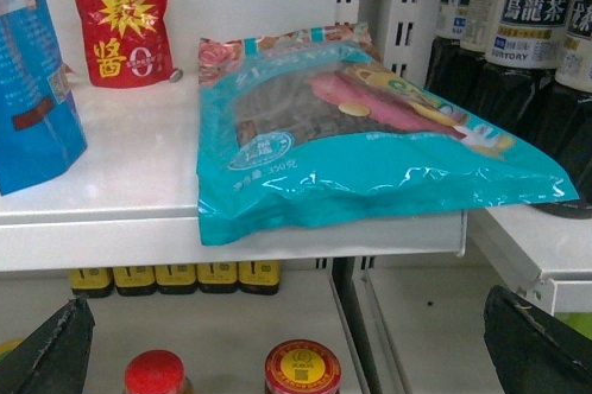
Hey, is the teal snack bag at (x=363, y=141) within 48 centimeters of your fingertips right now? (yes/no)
Yes
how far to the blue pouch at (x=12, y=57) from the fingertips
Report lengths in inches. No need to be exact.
Approximately 10 inches
